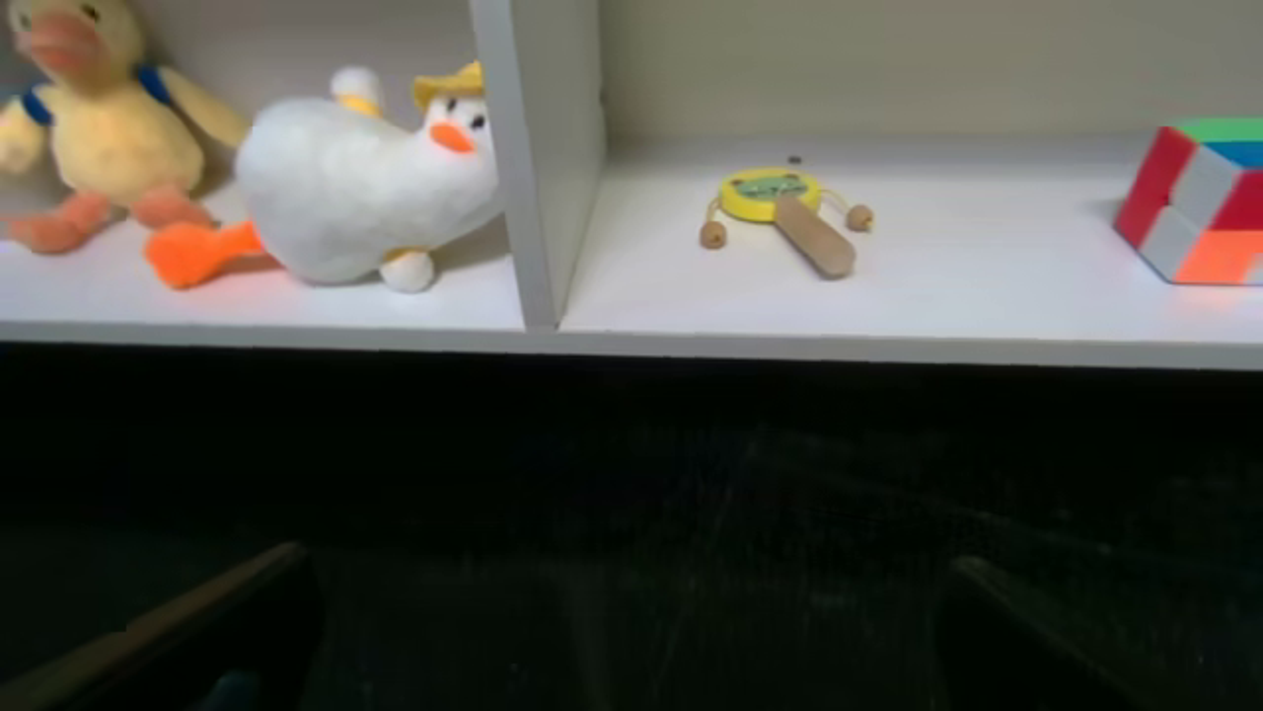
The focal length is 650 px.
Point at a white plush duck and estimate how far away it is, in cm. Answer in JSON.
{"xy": [366, 182], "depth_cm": 24.0}
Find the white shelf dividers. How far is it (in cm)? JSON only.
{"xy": [539, 158], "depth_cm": 22.1}
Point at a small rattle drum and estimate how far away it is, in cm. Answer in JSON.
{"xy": [786, 214], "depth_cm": 29.0}
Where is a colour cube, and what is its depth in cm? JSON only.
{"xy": [1200, 198], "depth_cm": 23.9}
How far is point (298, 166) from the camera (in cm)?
23.8
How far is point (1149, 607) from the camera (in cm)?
24.0
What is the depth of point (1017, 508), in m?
0.273
